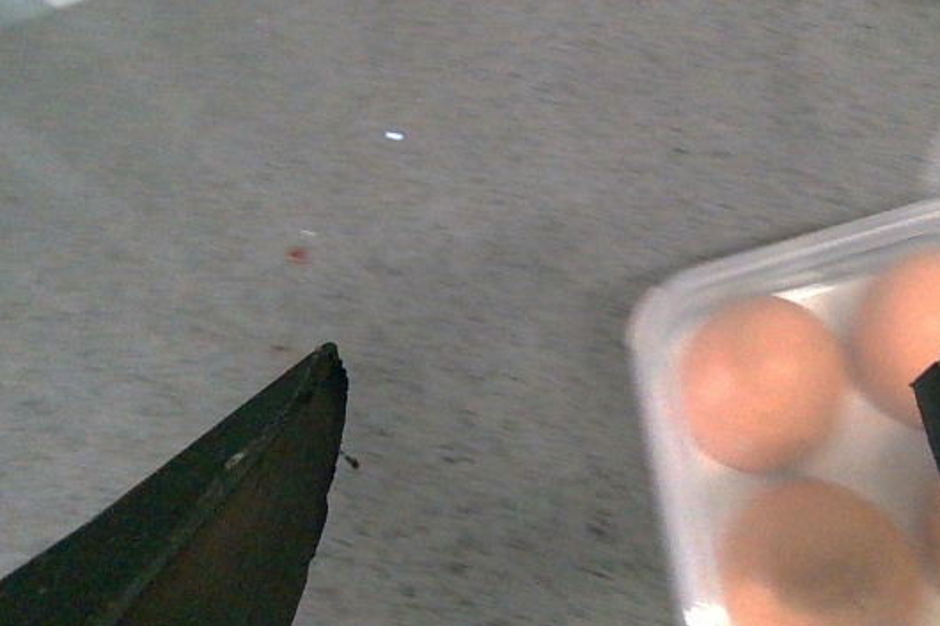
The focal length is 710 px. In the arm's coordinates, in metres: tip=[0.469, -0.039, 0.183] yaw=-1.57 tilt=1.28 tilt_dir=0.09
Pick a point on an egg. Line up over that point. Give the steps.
Egg: pixel (763, 378)
Spot straight below the gripper: (711, 588)
Offset right in the picture ≈ 0.022 m
Offset up in the picture ≈ 0.036 m
Picture right, in the arm's axes = (cos(yaw), sin(yaw)) = (cos(-1.57), sin(-1.57)) = (0.001, -1.000)
Picture up, in the arm's axes = (-sin(yaw), cos(yaw)) = (1.000, 0.001)
Move = offset right * picture right + offset up * picture up = 0.022 * (0.001, -1.000) + 0.036 * (1.000, 0.001) = (0.036, -0.022) m
New position = tip + move = (0.469, -0.039) + (0.036, -0.022) = (0.505, -0.061) m
Length of the move = sqrt(0.036^2 + (-0.022)^2) = 0.042 m
Lined up to begin with (within 0.02 m)? 0.042 >= 0.02, so no
